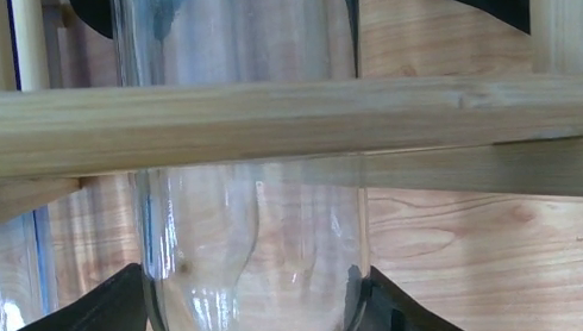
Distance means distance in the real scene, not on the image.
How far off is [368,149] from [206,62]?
0.047 m

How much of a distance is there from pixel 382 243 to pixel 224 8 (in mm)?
187

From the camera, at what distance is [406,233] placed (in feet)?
0.842

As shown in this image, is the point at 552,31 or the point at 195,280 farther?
the point at 195,280

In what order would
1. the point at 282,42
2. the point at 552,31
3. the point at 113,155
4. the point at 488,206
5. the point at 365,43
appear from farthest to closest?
the point at 365,43 > the point at 488,206 > the point at 282,42 > the point at 552,31 > the point at 113,155

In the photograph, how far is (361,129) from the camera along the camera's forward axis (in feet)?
0.208

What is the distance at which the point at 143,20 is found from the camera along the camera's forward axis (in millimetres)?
103

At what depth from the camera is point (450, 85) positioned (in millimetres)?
67

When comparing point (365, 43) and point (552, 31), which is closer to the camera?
point (552, 31)

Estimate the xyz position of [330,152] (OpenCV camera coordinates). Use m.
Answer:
(0.005, -0.001, 0.064)

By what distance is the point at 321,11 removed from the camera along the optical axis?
4.19 inches

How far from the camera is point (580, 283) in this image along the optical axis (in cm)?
22.3

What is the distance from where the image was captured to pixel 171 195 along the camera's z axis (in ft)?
0.350

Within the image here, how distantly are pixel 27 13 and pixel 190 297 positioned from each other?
19.4 cm

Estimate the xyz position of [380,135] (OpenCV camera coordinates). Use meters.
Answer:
(0.011, -0.004, 0.064)

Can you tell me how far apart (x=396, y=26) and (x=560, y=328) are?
15.9cm

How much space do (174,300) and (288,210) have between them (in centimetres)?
3.3

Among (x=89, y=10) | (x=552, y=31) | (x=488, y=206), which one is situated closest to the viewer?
(x=552, y=31)

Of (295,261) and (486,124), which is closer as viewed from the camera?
(486,124)

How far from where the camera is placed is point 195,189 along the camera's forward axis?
10.5 cm

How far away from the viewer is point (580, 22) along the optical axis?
78 millimetres

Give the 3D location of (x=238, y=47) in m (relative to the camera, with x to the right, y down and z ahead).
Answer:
(-0.010, -0.022, 0.100)

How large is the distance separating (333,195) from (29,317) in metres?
0.248
